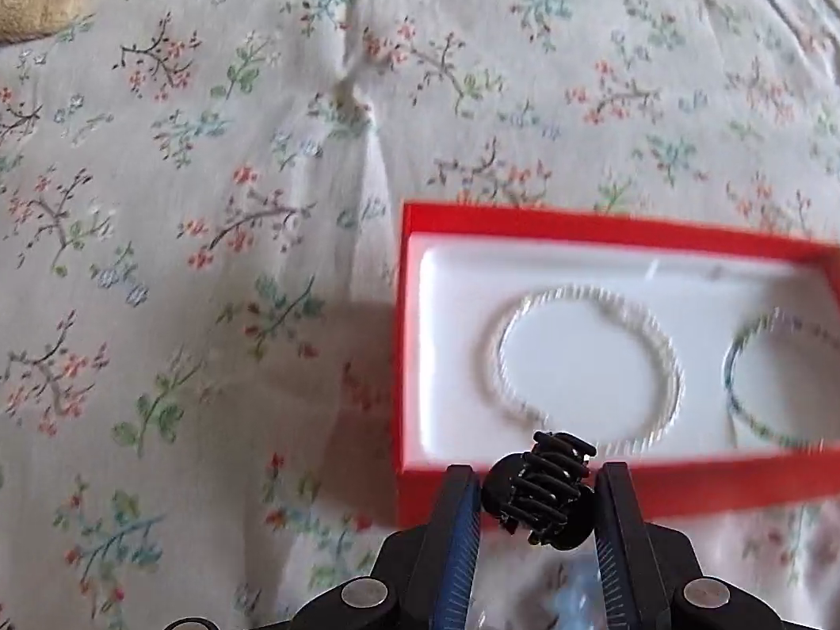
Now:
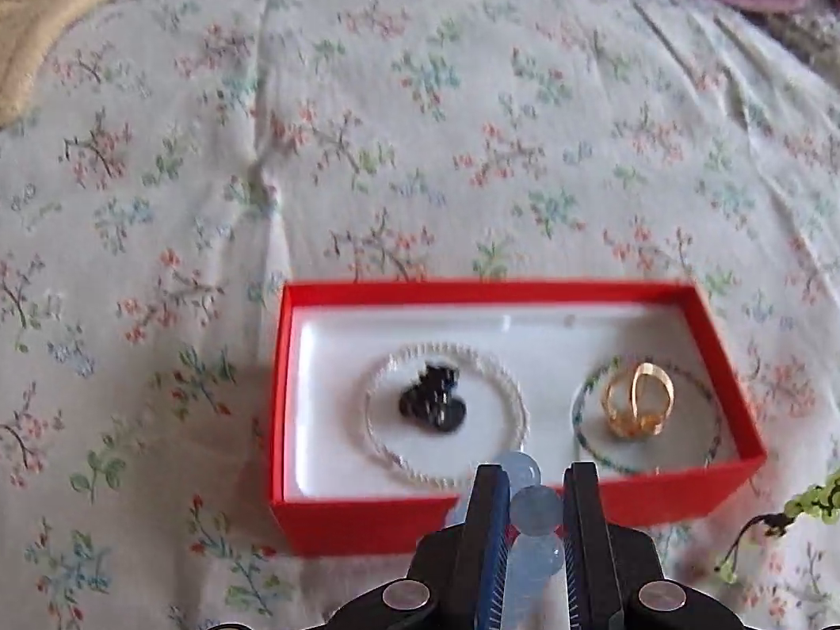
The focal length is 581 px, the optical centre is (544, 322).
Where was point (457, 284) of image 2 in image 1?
[600, 221]
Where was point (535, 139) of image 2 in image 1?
[650, 82]
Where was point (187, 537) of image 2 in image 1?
[262, 505]
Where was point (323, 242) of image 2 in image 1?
[427, 168]
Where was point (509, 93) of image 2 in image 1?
[622, 32]
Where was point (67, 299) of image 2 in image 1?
[118, 217]
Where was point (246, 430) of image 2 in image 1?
[338, 376]
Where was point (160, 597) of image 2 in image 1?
[225, 577]
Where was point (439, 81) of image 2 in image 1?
[549, 10]
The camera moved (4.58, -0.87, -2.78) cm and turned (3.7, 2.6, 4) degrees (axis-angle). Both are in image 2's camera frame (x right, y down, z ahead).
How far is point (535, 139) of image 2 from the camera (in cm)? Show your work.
In image 1: (650, 82)
Lens distortion: too large to triangulate
Estimated depth ≈ 37.0 cm
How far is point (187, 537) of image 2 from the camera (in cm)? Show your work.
In image 1: (262, 505)
Lens distortion: too large to triangulate
Estimated depth ≈ 18.4 cm
